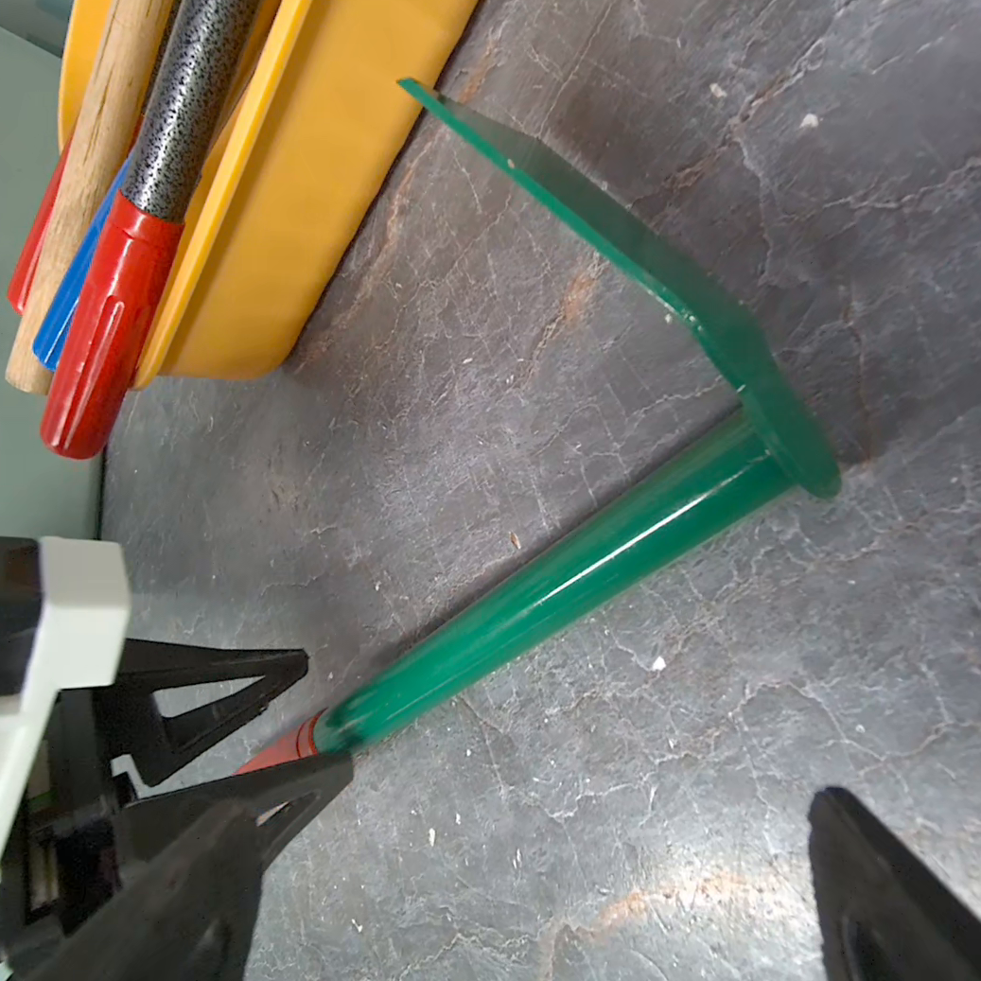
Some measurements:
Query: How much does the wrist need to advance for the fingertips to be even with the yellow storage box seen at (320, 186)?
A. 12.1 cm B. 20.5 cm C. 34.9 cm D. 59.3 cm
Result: B
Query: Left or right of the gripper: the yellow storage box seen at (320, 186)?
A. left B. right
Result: A
